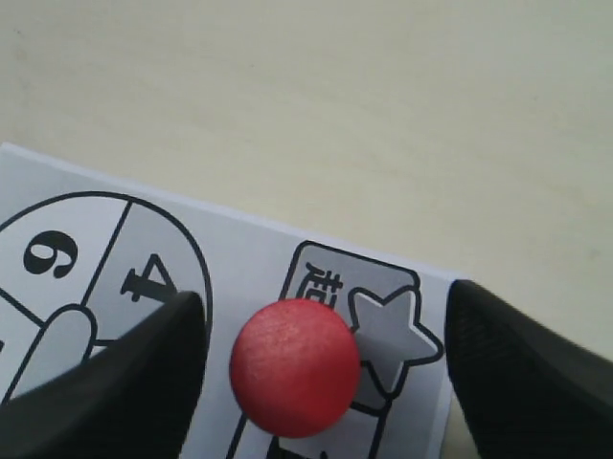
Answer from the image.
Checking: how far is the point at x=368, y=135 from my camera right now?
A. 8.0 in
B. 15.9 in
A

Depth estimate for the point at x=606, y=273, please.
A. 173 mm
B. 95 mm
A

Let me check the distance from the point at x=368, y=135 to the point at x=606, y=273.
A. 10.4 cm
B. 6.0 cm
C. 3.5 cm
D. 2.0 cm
A

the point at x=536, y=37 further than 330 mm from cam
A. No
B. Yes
A

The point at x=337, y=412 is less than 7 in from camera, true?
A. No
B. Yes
B

